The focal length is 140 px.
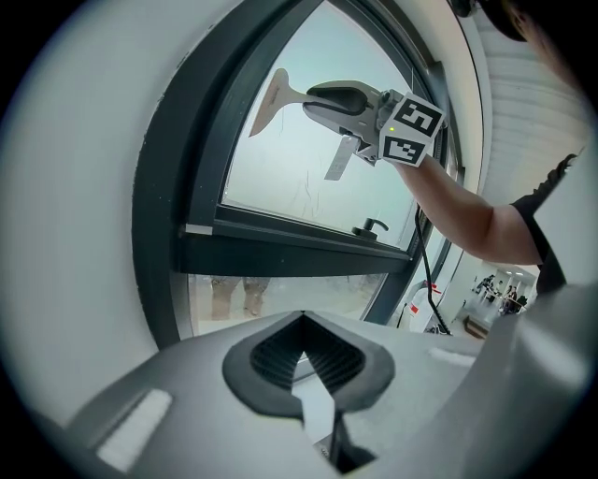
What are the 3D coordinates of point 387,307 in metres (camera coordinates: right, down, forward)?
(0.496, 0.382, 0.687)

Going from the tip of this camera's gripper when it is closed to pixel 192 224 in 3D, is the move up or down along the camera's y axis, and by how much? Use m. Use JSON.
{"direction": "up", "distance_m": 0.072}

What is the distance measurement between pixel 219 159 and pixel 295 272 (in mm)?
222

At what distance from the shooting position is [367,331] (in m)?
0.067

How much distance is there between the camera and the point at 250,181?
235mm

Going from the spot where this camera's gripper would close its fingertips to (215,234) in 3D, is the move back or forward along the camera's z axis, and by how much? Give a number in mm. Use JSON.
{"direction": "forward", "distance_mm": 54}

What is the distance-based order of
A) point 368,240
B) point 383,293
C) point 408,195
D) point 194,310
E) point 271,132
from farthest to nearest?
point 383,293, point 408,195, point 368,240, point 194,310, point 271,132

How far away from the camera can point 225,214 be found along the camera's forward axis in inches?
7.18

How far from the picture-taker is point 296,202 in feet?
0.952

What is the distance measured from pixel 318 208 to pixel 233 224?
0.661 feet

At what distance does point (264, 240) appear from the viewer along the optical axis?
0.204m

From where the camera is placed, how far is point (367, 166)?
35.7 centimetres

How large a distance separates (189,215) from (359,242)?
354 millimetres

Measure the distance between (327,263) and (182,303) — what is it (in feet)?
0.991

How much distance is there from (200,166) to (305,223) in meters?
0.189

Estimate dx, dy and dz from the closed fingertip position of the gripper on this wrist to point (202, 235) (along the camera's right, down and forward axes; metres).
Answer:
(-0.137, -0.060, 0.054)

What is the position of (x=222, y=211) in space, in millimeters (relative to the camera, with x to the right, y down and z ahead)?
(-108, -40, 180)

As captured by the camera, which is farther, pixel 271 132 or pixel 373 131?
pixel 271 132

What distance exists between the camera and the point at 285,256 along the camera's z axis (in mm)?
244

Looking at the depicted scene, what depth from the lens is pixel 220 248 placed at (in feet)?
0.605

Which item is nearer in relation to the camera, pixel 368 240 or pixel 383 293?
pixel 368 240

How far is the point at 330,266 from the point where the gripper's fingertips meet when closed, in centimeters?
21.1

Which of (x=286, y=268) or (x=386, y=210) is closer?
(x=286, y=268)

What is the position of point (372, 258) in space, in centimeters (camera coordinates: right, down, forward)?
(21.8, 5.5, 39.8)

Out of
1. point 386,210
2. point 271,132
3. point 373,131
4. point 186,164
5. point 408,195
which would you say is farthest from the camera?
point 408,195

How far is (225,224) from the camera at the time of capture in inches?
6.66

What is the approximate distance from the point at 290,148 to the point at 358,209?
0.254 metres
